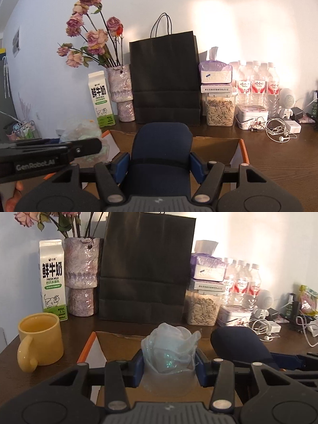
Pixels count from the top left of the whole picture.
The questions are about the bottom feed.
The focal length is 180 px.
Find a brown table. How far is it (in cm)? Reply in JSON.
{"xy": [291, 348], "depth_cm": 47.7}
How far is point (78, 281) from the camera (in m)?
0.456
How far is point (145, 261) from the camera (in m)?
0.485
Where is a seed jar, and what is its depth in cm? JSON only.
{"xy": [202, 306], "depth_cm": 54.4}
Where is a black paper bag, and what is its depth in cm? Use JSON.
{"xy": [145, 266], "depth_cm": 48.9}
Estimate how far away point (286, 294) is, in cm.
72.2
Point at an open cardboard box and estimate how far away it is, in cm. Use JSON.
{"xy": [114, 340], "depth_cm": 31.7}
